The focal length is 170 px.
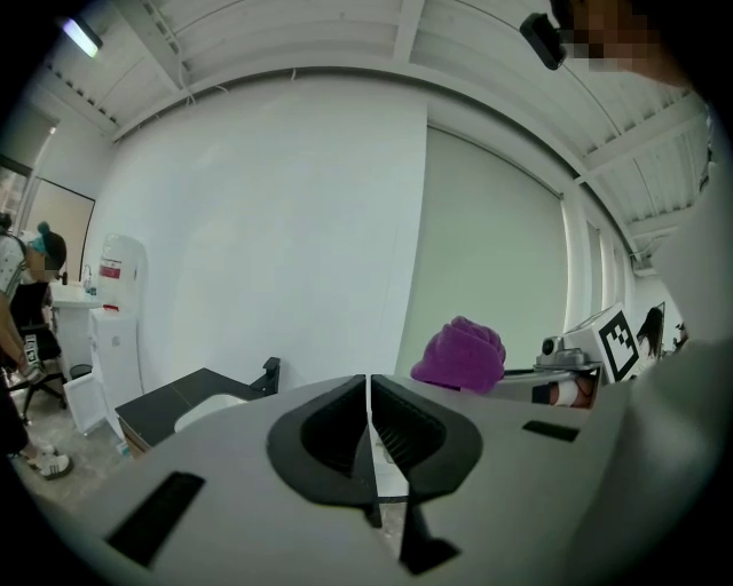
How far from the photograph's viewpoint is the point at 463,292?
3.281 feet

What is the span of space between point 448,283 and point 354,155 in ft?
2.930

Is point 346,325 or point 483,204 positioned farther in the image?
point 483,204

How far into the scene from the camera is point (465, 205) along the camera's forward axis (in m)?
1.025

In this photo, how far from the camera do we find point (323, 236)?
721 millimetres

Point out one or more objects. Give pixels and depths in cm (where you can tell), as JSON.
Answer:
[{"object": "faucet", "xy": [269, 374], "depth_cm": 58.9}, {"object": "cloth", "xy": [460, 355]}]

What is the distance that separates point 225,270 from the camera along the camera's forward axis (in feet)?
2.212

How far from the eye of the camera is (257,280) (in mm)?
685

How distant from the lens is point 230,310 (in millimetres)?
667

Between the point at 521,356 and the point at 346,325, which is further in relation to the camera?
the point at 521,356

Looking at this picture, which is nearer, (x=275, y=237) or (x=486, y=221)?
(x=275, y=237)

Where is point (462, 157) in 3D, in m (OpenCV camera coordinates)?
(0.737, -1.054, 1.041)

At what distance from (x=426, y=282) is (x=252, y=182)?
110.0 cm

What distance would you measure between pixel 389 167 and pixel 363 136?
262 millimetres

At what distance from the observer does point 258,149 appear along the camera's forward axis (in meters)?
0.717

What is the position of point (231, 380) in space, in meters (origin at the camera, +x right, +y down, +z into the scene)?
(-0.644, 0.421, 0.647)

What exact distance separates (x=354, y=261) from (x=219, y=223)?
2.392 feet

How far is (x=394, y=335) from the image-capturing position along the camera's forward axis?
0.727 m
